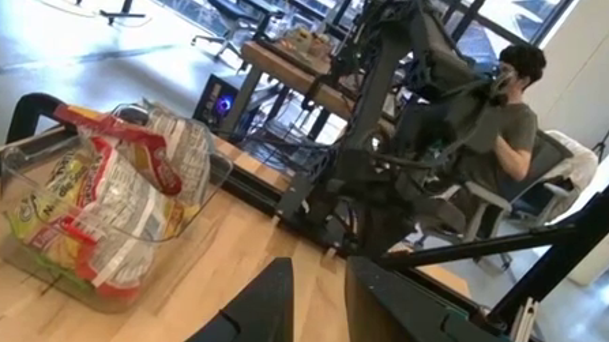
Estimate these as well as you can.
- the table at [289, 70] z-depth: 201.1cm.
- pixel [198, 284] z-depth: 51.5cm.
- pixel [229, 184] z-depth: 74.6cm.
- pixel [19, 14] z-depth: 333.6cm.
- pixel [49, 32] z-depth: 335.4cm.
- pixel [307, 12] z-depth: 457.8cm.
